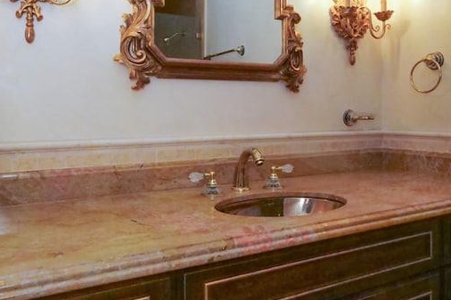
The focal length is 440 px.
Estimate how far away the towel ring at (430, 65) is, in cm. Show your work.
Endpoints: (428, 53), (427, 94)
Real size ≈ 18.9 cm
Size in pixels = √((428 - 427)² + (94 - 53)²) = 41 px
Depth = focal length · real size / size in pixels = 440 · 18.9 / 41 = 202.8 cm
